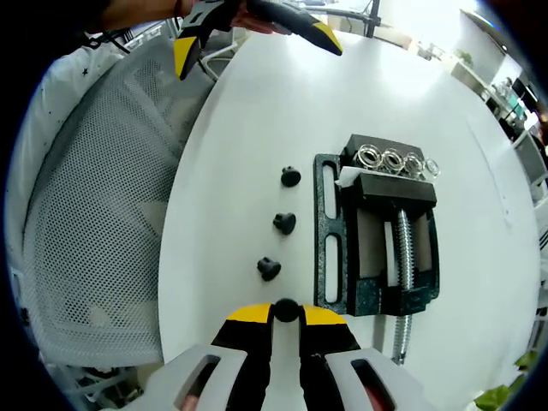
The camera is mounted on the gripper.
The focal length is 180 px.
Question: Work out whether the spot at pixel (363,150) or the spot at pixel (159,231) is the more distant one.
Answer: the spot at pixel (159,231)

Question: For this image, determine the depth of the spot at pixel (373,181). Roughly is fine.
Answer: roughly 124 mm

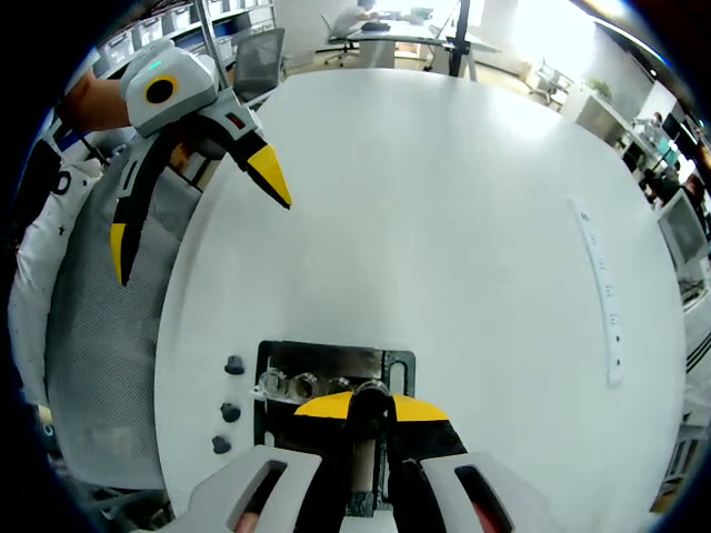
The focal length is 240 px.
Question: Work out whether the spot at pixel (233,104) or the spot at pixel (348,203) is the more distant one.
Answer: the spot at pixel (348,203)

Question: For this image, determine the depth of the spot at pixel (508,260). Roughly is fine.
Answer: roughly 225 mm

